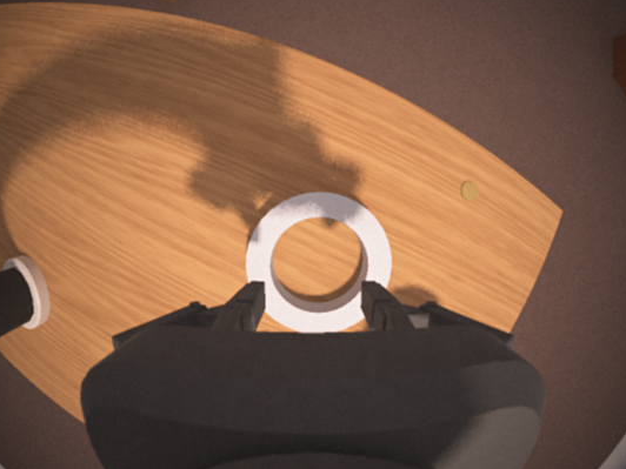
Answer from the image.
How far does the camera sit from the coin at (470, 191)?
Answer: about 24.2 centimetres
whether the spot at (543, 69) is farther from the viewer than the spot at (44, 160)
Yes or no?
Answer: yes
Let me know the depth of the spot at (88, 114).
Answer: about 22.5 centimetres
